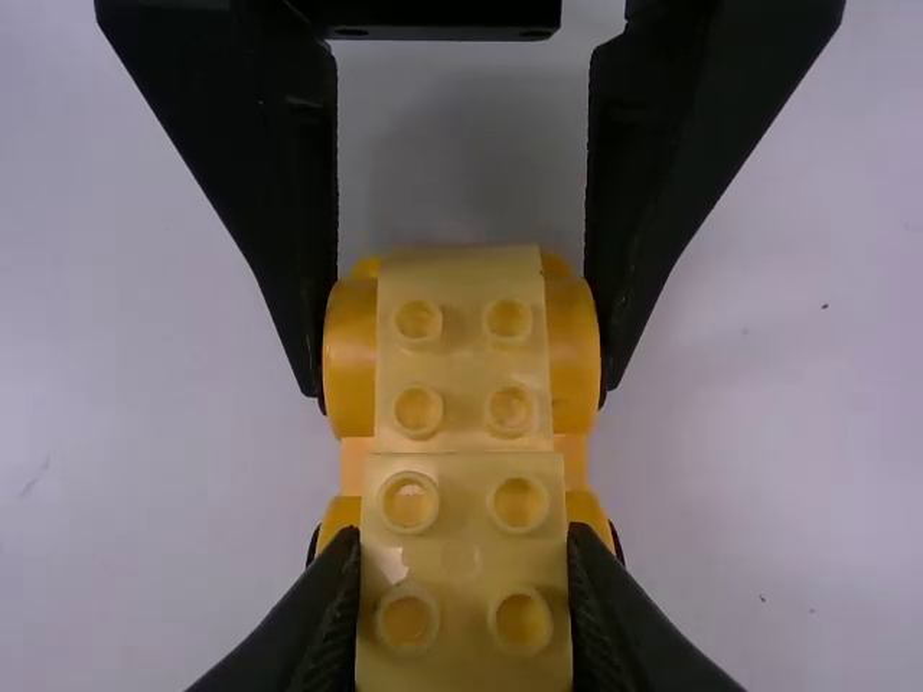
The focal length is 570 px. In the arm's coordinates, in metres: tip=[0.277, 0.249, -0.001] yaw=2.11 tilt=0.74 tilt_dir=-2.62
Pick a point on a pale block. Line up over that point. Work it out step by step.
Pale block: at (462, 526)
Where the gripper would land: (467, 559)
Error right in the image ≈ -0.001 m
Error up in the image ≈ 0.006 m
Image right, in the arm's axes = (cos(yaw), sin(yaw)) = (cos(2.11), sin(2.11)) = (-0.513, 0.858)
Image up, in the arm's axes = (-sin(yaw), cos(yaw)) = (-0.858, -0.513)
Move = error right * image right + error up * image up = -0.001 * (-0.513, 0.858) + 0.006 * (-0.858, -0.513) = (-0.005, -0.004) m
Goal = tip + move = (0.277, 0.249) + (-0.005, -0.004) = (0.272, 0.245) m
Distance to move = sqrt((-0.005)^2 + (-0.004)^2) = 0.006 m
Lined up before the move (within 0.02 m)? 0.006 < 0.02, so yes
